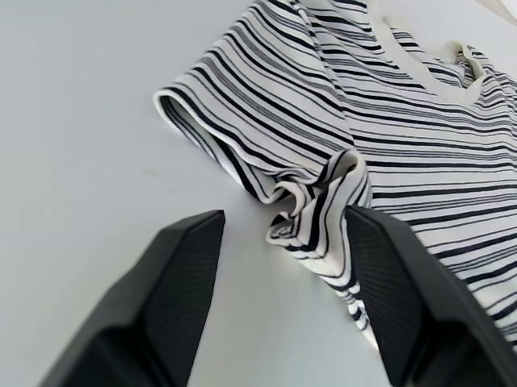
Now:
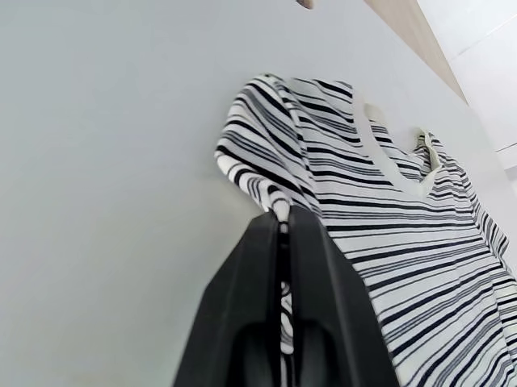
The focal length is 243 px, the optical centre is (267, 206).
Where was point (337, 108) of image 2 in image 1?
[350, 19]
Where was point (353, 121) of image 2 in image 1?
[371, 30]
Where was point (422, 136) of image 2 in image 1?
[461, 51]
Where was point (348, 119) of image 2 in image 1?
[365, 29]
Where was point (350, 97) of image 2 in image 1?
[365, 7]
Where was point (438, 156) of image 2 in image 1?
[482, 68]
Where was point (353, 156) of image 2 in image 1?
[374, 60]
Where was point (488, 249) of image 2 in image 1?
out of view
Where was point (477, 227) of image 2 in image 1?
out of view
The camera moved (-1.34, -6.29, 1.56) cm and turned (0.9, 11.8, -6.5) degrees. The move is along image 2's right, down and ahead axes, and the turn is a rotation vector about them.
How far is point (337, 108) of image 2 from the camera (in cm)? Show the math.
Match in image 1: (350, 19)
Lens distortion: small
With the camera's turn undone = (350, 19) rotated by (-0.9, -11.8, 6.5) degrees = (315, 42)
Parallax in y = 42 - 108 = -66 px
Pixels from centre = 42 - 206 = -164 px
Depth = (focal length * move down - pixels from centre * move ahead) / parallax = (243 * (-6.29) - (-164) * 1.56) / (-66) = (-1528.47 - (-255.84)) / (-66) = -1272.63 / (-66) = 19.3 cm
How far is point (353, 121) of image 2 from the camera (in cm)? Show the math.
Match in image 1: (371, 30)
Lens distortion: small
With the camera's turn undone = (371, 30) rotated by (-0.9, -11.8, 6.5) degrees = (332, 57)
Parallax in y = 57 - 121 = -64 px
Pixels from centre = 57 - 206 = -149 px
Depth = (focal length * move down - pixels from centre * move ahead) / parallax = (243 * (-6.29) - (-149) * 1.56) / (-64) = (-1528.47 - (-232.44)) / (-64) = -1296.03 / (-64) = 20.3 cm
